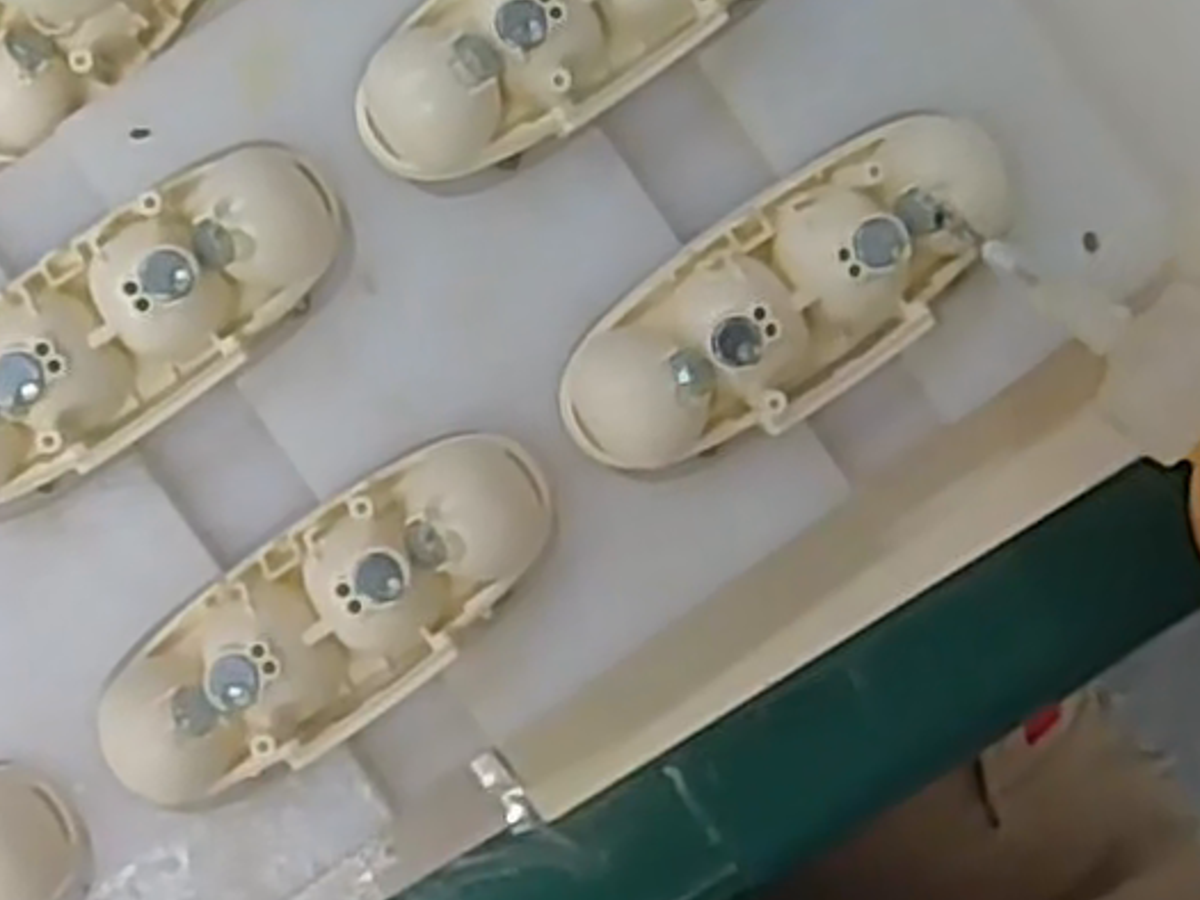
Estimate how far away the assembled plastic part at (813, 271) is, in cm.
20.0
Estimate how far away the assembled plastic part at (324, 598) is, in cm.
19.7
